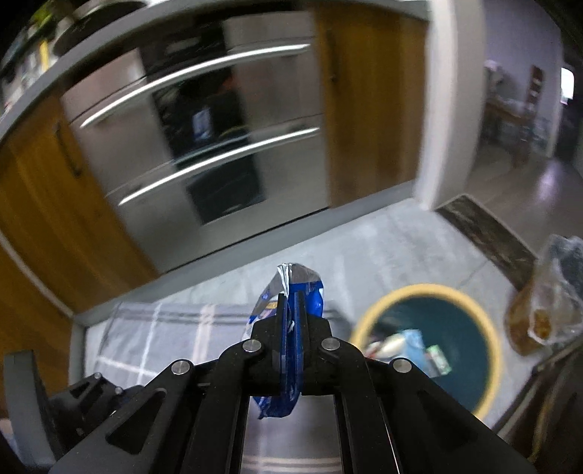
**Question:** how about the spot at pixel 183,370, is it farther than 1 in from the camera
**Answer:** Yes

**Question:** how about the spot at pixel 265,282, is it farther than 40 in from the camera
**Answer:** No

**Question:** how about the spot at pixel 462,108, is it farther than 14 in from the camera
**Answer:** Yes

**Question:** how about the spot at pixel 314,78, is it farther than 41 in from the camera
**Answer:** No

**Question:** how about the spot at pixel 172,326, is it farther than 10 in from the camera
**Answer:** Yes

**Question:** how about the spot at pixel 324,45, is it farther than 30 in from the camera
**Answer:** No

